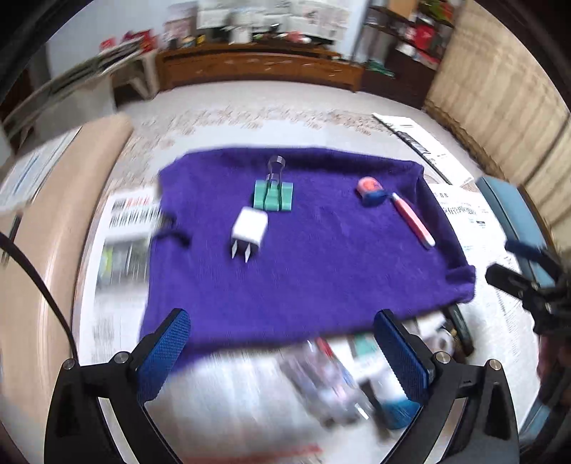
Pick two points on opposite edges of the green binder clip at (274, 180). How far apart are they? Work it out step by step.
Physical size ~ 5.9 cm
Endpoints: (272, 210), (276, 155)
Size in the image = sqrt((276 - 272)**2 + (210 - 155)**2) = 55 px
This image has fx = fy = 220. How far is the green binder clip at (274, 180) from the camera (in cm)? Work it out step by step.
Distance from the camera = focal length * physical size / size in the image = 220 * 5.9 / 55 = 23.6 cm
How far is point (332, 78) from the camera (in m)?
1.533
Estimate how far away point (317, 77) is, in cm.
152.1
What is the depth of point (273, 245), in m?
0.213
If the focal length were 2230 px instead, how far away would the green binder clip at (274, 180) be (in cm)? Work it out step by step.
Distance from the camera = focal length * physical size / size in the image = 2230 * 5.9 / 55 = 239.2 cm
